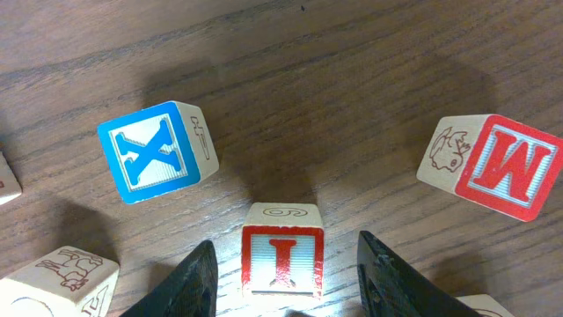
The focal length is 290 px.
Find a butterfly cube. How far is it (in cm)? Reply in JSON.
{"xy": [282, 228], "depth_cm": 10.0}
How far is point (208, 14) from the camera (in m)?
0.125
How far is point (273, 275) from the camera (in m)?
0.102
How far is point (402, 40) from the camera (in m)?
0.124
